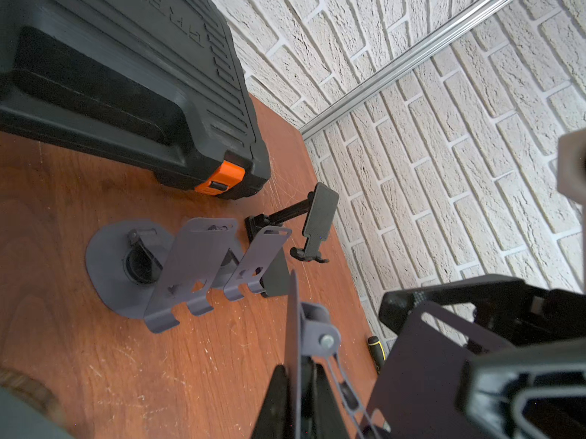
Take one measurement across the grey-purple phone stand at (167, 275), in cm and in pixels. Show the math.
Physical span ≈ 15.8 cm
Edge pixels: (90, 278), (263, 272)
Span in pixels = √((263 − 90)² + (278 − 272)²) = 173 px
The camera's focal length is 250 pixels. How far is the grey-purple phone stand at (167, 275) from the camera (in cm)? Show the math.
Depth = focal length × physical span ÷ span in pixels = 250 × 15.8 ÷ 173 = 22.8 cm
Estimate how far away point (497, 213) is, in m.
0.557
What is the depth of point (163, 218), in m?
0.257
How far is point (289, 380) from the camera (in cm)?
7.8
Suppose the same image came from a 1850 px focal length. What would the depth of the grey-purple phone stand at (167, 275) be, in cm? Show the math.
Depth = focal length × physical span ÷ span in pixels = 1850 × 15.8 ÷ 173 = 169.0 cm
